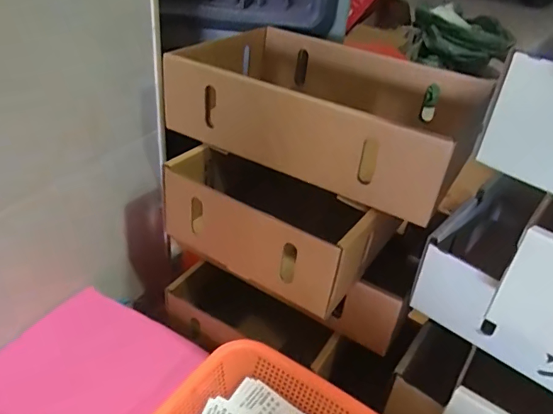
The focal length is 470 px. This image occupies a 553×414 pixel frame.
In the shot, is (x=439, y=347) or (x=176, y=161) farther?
(x=439, y=347)

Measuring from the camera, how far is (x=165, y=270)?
0.994m

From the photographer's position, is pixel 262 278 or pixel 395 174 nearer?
pixel 395 174

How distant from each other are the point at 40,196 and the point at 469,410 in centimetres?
58.5

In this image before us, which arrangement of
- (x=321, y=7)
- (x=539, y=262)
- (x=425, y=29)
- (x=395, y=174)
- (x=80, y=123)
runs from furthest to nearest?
1. (x=425, y=29)
2. (x=321, y=7)
3. (x=80, y=123)
4. (x=395, y=174)
5. (x=539, y=262)

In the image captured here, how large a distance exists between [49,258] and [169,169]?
0.222 m

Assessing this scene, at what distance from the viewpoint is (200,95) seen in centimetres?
64.4

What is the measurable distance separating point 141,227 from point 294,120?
0.407m

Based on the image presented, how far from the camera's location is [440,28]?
2616 millimetres

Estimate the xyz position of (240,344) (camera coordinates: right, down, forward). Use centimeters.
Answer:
(-4.8, 18.5, 63.0)

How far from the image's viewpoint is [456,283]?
557 millimetres

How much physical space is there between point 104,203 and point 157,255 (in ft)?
0.686

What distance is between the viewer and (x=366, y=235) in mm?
572

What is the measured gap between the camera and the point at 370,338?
0.689m

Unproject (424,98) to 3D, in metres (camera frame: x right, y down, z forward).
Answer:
(0.237, -0.175, 0.753)

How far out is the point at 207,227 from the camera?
2.074 feet

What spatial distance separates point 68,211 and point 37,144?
123 mm

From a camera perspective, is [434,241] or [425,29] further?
[425,29]

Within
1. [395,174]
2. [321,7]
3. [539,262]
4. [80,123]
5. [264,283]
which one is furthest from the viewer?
[321,7]

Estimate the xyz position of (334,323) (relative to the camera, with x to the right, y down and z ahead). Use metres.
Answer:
(0.087, 0.173, 0.697)

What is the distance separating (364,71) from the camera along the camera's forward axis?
0.761m

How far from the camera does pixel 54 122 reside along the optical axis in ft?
2.262
